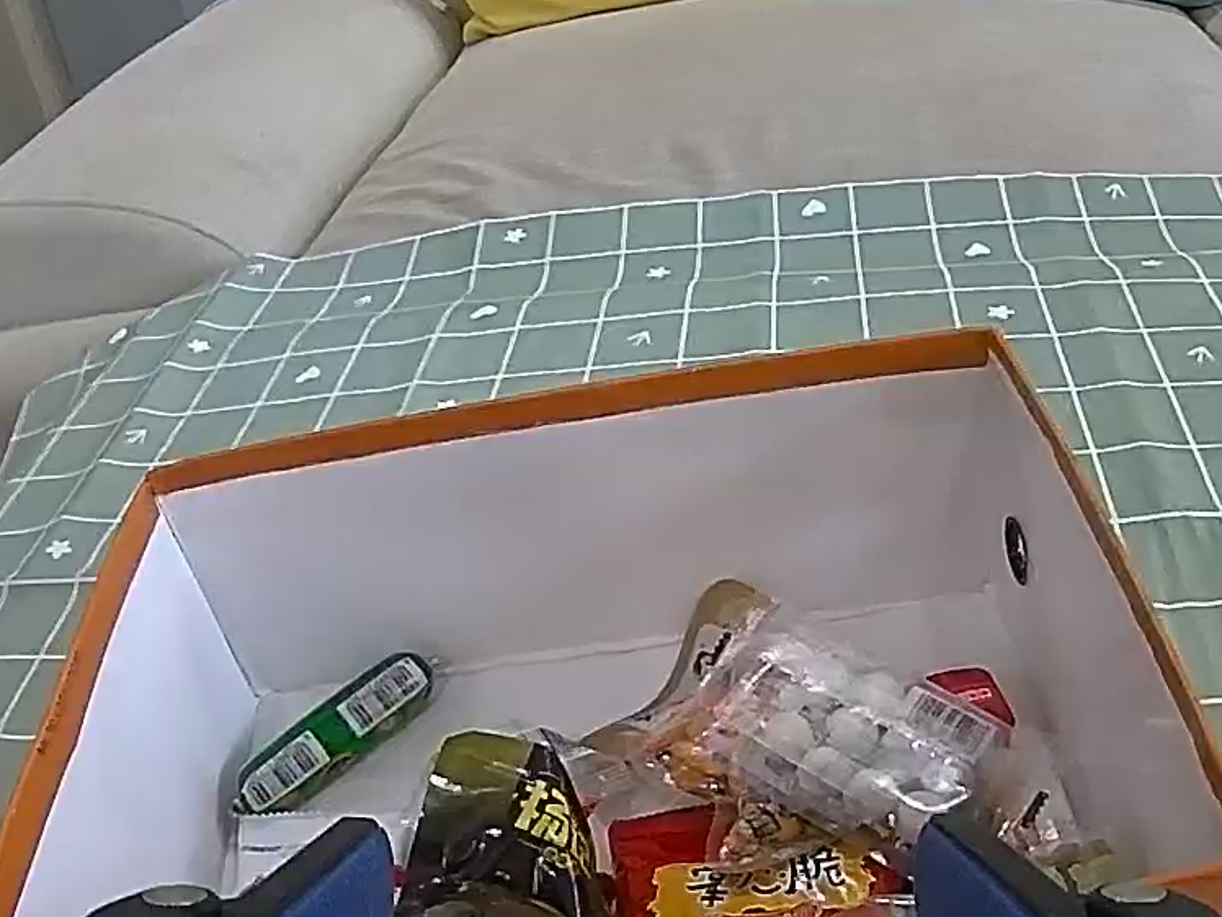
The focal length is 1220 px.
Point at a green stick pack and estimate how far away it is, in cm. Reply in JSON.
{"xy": [337, 733], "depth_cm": 41.6}
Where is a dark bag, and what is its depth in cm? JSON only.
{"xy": [512, 875], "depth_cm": 31.2}
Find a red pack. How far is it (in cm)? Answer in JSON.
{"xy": [744, 894], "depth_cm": 33.5}
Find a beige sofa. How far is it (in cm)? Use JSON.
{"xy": [807, 111], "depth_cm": 81.7}
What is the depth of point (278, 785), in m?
0.41
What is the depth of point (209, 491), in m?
0.40
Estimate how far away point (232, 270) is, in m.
0.79
